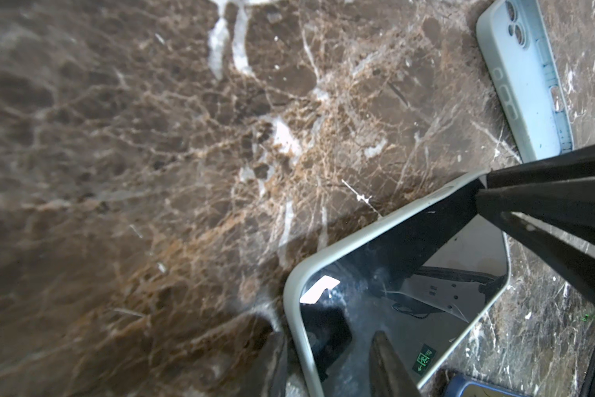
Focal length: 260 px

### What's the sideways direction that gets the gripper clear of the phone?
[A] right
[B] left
B

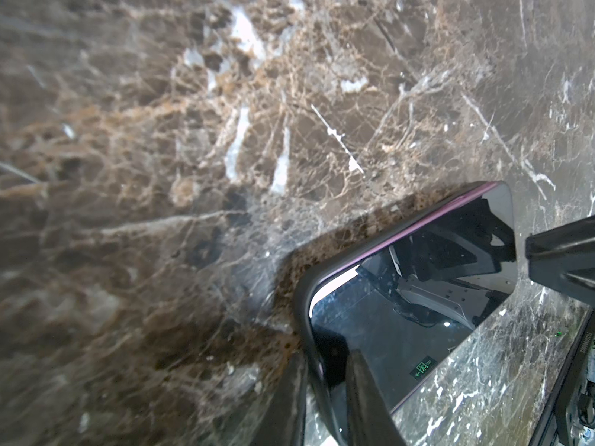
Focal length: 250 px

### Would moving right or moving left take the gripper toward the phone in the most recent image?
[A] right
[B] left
A

